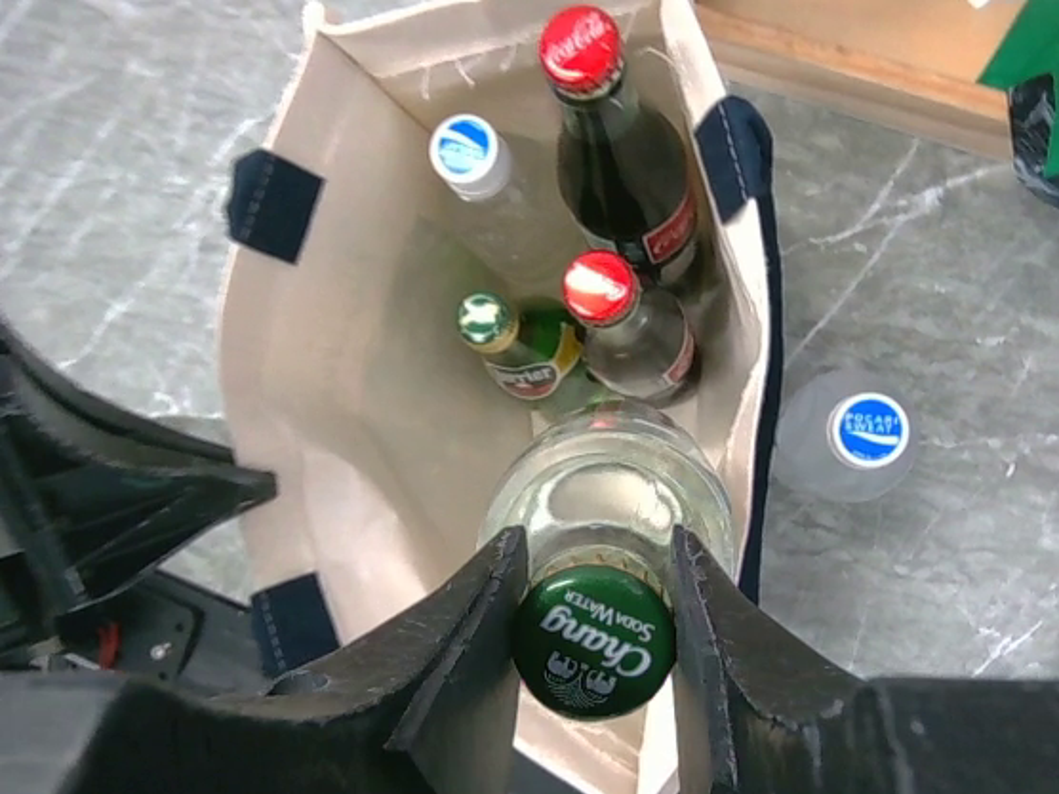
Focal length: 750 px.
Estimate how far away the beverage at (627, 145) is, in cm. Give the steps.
Actual size: about 5.1 cm
Edge pixels: (559, 161), (678, 134)
Size in the image = sqrt((678 - 559)^2 + (161 - 134)^2) = 122 px
Depth = focal length * actual size / size in the image = 750 * 5.1 / 122 = 31.4 cm
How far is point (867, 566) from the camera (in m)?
0.496
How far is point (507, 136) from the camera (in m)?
0.342
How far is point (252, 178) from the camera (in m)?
0.284
